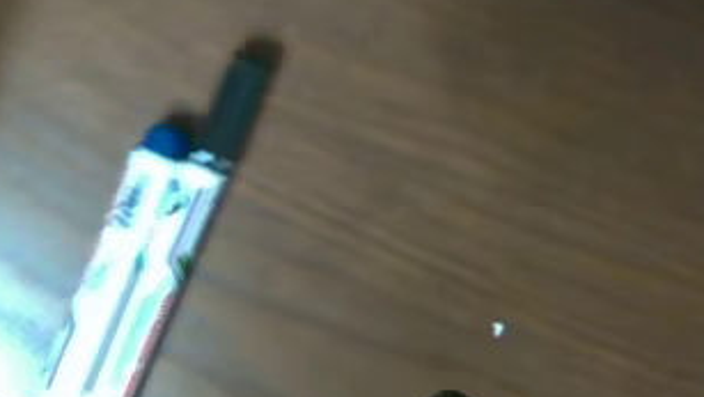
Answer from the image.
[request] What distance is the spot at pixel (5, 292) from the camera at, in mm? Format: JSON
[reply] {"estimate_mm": 239}
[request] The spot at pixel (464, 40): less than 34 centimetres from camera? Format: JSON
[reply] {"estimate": true}
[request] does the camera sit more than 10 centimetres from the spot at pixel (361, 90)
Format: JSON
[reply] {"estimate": true}
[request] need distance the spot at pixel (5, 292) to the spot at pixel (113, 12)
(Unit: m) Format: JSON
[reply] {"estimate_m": 0.102}
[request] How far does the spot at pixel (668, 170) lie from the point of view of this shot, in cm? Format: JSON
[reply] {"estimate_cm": 26.2}
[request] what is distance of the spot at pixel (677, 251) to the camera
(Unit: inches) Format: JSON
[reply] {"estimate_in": 10.4}
